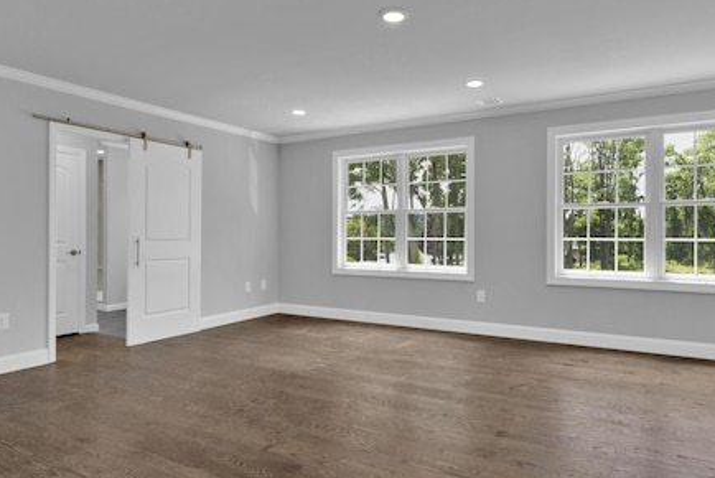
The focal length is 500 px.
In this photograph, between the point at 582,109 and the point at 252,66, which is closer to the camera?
the point at 252,66

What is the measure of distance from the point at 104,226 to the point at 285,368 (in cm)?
454

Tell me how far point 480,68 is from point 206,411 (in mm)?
3337

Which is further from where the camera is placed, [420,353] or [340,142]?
[340,142]

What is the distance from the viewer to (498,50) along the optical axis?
3.73 meters

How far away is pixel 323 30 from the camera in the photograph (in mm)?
3362

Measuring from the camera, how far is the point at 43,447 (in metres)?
2.77

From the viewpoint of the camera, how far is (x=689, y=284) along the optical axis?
4.67 m

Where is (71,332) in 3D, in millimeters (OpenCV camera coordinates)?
(-3314, 1073, 5915)

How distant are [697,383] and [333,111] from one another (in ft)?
13.9

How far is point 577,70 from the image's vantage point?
4.20 metres

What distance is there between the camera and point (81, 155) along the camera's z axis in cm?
597

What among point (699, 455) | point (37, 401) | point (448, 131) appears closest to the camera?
point (699, 455)

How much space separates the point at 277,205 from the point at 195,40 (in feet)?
12.4

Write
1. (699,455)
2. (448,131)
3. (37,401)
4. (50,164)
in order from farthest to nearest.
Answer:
1. (448,131)
2. (50,164)
3. (37,401)
4. (699,455)

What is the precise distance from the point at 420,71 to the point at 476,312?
2852mm

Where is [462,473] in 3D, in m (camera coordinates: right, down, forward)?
(0.50, 1.13, 2.45)

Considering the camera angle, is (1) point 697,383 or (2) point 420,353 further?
(2) point 420,353

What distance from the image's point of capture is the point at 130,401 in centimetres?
354

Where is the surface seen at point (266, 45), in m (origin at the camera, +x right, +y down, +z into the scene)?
(-0.66, -1.41, 3.64)

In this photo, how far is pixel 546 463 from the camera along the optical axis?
2551 millimetres

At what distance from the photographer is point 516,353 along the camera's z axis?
4.85 m

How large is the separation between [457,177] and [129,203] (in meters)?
3.65
